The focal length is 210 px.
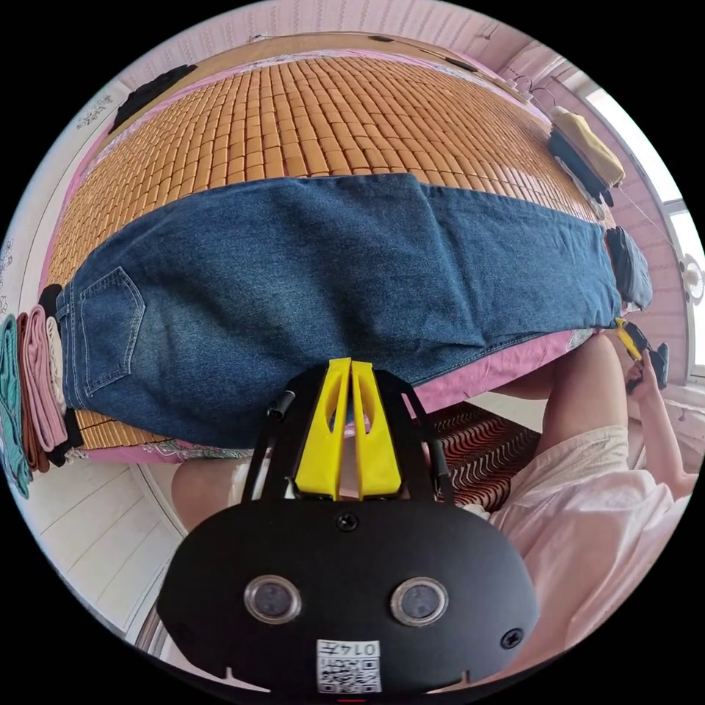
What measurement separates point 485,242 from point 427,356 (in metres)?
0.146

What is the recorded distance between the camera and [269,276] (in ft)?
0.458

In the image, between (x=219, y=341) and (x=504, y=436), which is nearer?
(x=219, y=341)

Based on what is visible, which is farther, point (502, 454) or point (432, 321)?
point (502, 454)

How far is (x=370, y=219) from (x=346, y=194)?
0.034m

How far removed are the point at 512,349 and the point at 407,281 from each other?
0.493 feet

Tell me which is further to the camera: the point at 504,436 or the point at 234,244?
the point at 504,436

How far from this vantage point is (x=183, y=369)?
0.131 metres

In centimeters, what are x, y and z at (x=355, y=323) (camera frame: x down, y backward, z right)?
(-2.8, -15.6, 0.0)

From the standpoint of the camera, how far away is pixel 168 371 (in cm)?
12.8

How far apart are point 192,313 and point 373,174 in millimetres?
204

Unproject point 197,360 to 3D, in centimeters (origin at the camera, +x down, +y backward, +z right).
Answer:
(0.0, -13.3, -12.2)

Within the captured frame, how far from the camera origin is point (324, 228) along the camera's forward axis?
0.474 ft

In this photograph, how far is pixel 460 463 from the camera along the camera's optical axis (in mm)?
300

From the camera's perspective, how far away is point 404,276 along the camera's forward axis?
15.8cm

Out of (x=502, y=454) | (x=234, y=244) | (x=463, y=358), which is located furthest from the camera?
(x=502, y=454)

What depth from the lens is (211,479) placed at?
0.565 ft

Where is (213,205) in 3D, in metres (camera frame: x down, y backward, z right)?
(-0.134, -0.123, -0.122)

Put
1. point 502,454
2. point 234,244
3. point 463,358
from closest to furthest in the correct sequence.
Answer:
point 234,244, point 463,358, point 502,454

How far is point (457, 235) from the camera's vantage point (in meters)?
0.171

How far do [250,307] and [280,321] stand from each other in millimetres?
26

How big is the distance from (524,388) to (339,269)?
527 millimetres

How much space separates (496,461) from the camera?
0.267 m
